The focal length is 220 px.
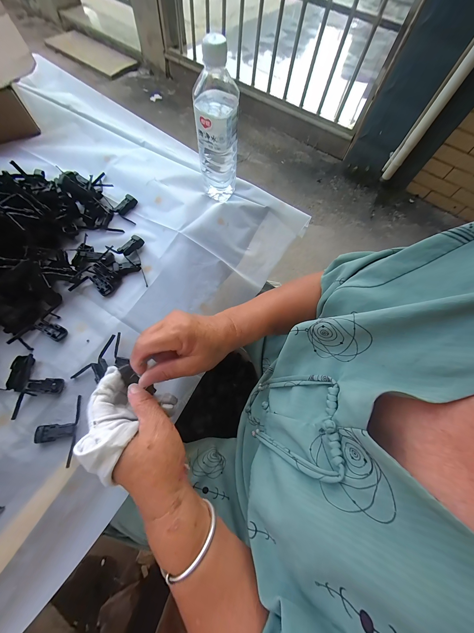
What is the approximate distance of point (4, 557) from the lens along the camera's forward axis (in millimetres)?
240

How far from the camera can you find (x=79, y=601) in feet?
1.722

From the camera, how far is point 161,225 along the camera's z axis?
0.407 meters

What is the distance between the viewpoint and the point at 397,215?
1.189 meters

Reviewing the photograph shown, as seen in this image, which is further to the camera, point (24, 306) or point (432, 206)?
point (432, 206)

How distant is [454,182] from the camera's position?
1096 mm

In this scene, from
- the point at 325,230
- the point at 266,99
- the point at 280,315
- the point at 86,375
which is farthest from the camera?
the point at 266,99

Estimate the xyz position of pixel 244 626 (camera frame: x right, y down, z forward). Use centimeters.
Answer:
(0.6, 25.1, 17.5)

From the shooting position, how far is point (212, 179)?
16.31 inches

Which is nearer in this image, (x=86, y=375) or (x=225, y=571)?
(x=225, y=571)

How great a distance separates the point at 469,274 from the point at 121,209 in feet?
1.667

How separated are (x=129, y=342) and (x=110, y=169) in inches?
14.95

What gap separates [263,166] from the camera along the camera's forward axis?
4.131 feet

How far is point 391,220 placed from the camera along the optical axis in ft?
3.849

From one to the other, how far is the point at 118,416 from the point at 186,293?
20.8 centimetres

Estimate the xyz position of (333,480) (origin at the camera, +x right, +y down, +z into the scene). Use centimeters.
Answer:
(7.7, 13.0, 17.2)

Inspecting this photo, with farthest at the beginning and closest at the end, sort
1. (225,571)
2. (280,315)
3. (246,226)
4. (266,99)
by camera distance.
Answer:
(266,99) → (246,226) → (280,315) → (225,571)

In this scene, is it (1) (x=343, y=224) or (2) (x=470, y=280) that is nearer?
(2) (x=470, y=280)

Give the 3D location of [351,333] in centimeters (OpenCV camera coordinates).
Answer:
(11.3, 1.7, 21.2)

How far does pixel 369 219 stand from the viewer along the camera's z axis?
118.0cm

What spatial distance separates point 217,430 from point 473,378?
415mm

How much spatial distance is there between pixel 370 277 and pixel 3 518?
50.2 cm

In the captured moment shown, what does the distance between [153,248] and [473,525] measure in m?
0.460
